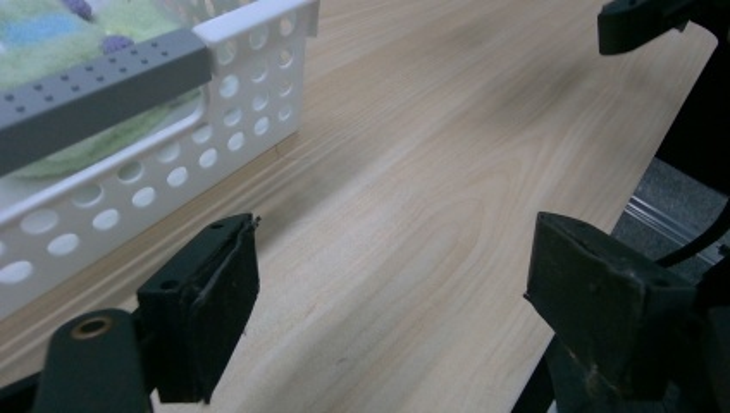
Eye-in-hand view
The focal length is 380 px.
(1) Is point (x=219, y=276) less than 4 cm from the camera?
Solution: nope
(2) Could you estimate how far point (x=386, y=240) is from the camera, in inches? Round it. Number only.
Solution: 7
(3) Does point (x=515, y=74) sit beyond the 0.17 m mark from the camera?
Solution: yep
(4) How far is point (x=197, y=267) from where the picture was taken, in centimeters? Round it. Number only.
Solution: 7
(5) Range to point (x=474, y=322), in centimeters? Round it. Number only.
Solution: 16
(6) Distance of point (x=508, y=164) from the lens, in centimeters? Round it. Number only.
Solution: 22
